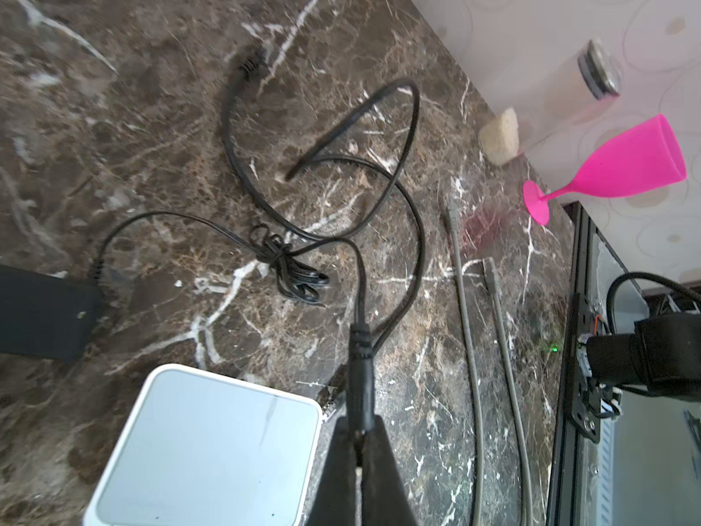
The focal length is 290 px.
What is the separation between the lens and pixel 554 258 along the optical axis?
469 mm

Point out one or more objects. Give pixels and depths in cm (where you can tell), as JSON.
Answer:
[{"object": "black plug", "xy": [360, 360], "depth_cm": 8.2}, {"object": "cord", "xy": [361, 292]}, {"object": "white switch", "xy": [210, 442], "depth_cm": 16.3}]

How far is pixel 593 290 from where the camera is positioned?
503mm

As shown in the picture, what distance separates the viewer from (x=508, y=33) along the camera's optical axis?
46.9cm

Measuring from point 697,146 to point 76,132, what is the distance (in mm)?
771

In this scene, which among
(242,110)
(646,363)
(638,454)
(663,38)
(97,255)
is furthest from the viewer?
(638,454)

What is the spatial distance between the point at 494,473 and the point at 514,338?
0.143 m

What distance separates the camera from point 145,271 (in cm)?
18.6

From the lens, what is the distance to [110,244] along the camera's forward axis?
0.180m

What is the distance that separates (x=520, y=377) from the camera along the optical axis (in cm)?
34.7

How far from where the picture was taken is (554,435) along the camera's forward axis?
1.154 feet

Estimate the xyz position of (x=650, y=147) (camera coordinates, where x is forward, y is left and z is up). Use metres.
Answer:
(0.339, -0.356, 0.127)

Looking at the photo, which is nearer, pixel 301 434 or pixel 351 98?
pixel 301 434

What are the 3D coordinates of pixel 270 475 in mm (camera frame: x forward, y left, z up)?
(173, 46, -116)

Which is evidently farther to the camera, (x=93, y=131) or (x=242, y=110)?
(x=242, y=110)

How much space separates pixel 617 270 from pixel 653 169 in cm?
31.8

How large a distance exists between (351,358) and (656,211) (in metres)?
0.735

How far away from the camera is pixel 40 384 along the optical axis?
151mm
